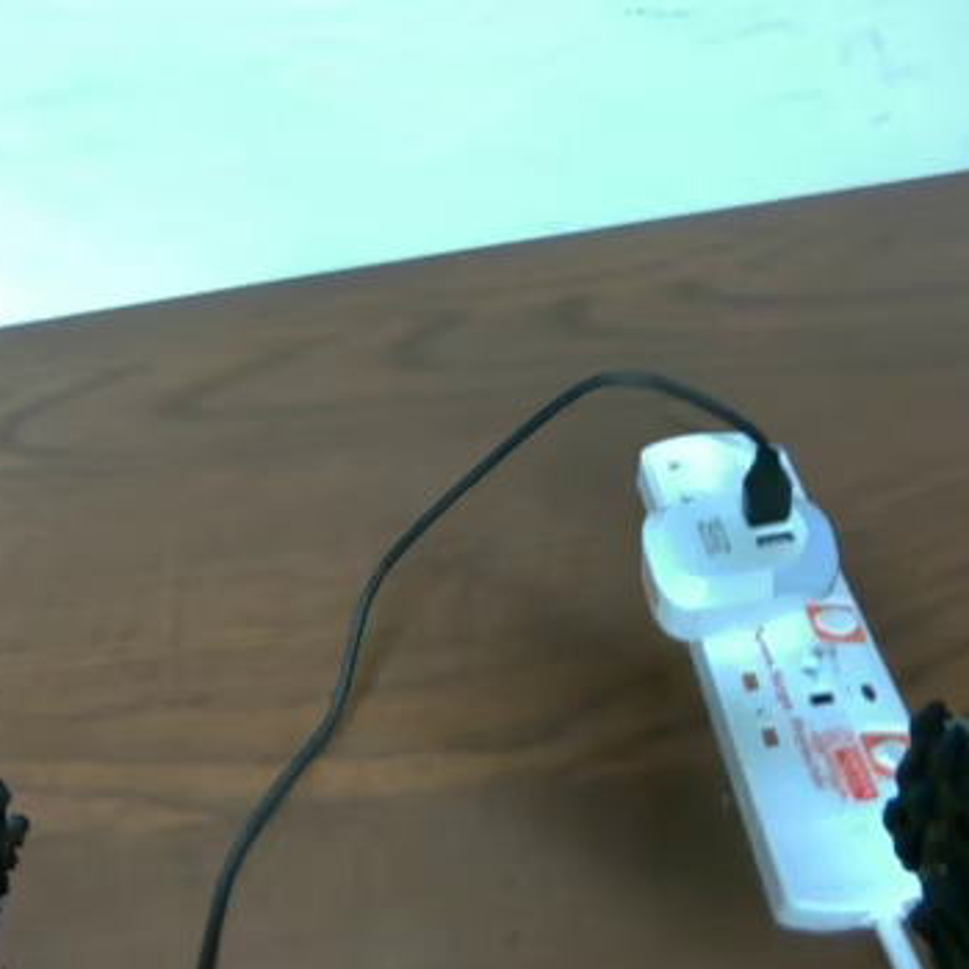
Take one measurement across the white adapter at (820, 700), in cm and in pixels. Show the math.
Physical size: about 6.8 cm
Endpoints: (720, 741), (887, 674)
Size in pixels = sqrt((887 - 720)^2 + (741 - 674)^2) = 180 px
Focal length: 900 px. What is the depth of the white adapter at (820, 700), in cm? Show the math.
Depth = focal length * physical size / size in pixels = 900 * 6.8 / 180 = 34.0 cm
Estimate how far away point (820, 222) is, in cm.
54.1
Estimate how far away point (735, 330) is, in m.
0.492
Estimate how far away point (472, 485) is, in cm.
44.9
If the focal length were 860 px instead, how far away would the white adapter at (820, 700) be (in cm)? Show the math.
Depth = focal length * physical size / size in pixels = 860 * 6.8 / 180 = 32.5 cm
